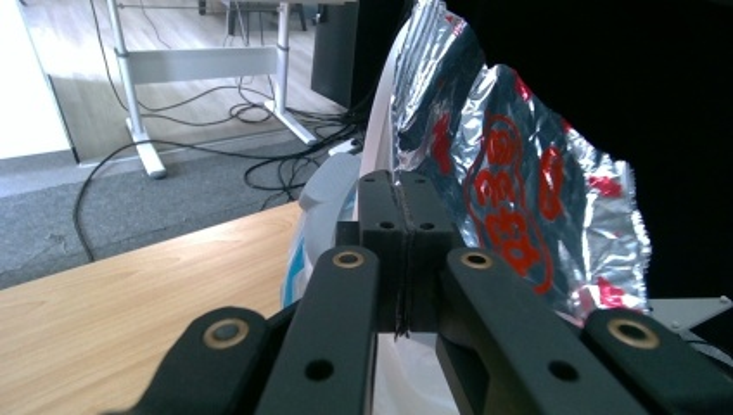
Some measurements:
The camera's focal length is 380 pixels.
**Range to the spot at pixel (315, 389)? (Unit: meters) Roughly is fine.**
0.05 meters

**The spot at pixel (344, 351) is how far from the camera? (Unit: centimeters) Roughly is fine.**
5 centimeters

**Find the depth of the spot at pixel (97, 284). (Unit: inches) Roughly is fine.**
18 inches

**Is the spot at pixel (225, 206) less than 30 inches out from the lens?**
no

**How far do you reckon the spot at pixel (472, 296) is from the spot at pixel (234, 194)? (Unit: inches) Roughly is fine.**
65 inches

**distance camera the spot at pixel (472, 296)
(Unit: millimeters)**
67 millimeters

